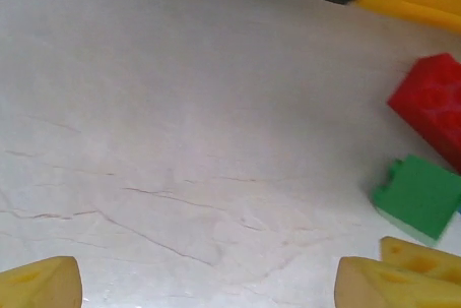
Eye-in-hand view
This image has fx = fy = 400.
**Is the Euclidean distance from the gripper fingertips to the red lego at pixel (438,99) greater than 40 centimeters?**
no

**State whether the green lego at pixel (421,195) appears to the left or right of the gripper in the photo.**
right

